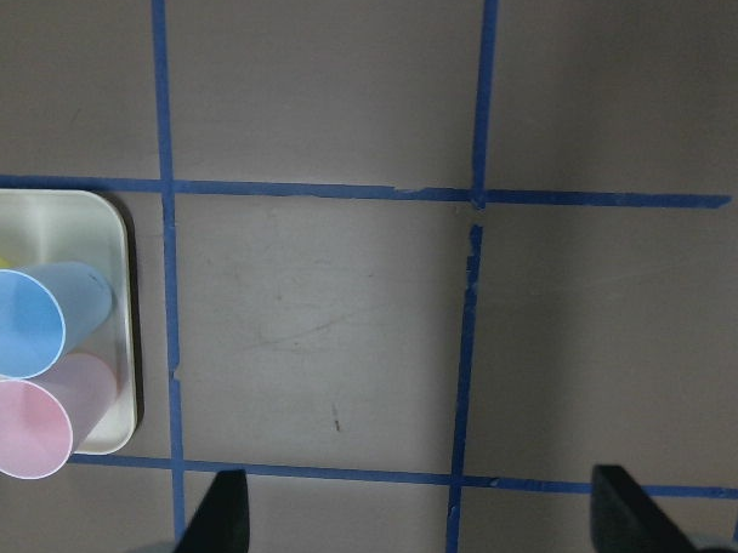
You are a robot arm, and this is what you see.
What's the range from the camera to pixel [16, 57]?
The depth is 42.7 cm.

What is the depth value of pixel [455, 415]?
Around 46.7 cm.

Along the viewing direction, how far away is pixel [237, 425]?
Pixel [237, 425] sits about 48.3 cm away.

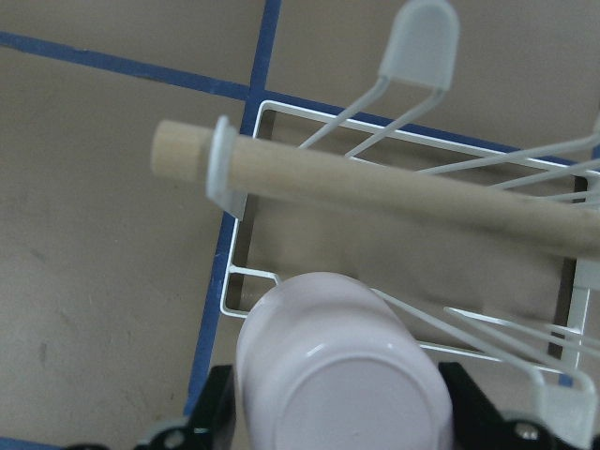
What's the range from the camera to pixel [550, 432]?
The depth is 10.5 cm.

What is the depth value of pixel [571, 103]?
Around 29.7 cm.

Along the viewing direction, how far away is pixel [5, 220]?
Pixel [5, 220] sits about 26.2 cm away.

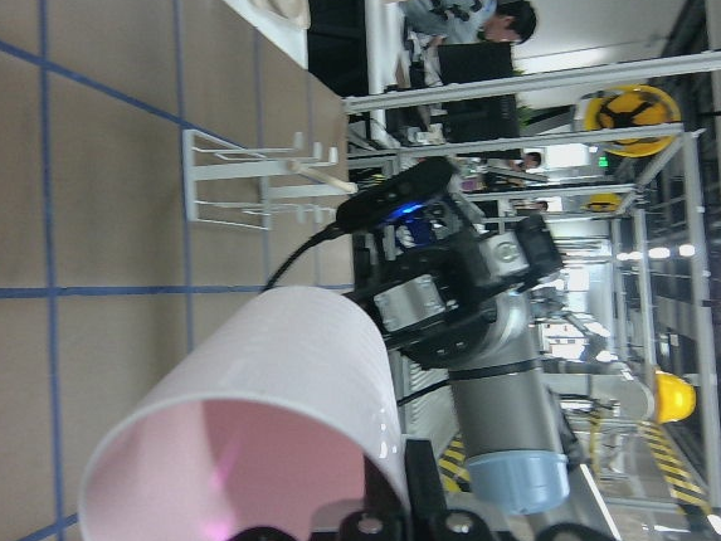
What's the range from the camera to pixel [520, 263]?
The depth is 26.8 cm.

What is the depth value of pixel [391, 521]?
Around 11.5 cm.

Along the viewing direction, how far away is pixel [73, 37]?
Pixel [73, 37] sits about 63.3 cm away.

